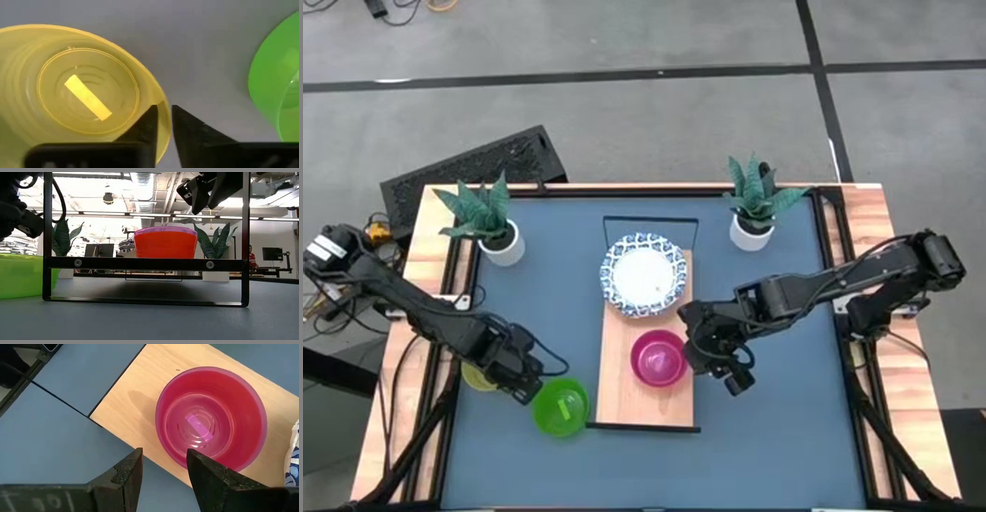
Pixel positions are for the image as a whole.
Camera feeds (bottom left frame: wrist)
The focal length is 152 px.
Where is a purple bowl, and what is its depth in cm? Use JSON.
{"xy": [210, 418], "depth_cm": 20.3}
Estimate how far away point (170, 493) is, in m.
0.232
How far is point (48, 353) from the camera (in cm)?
27.2
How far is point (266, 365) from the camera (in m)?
0.290
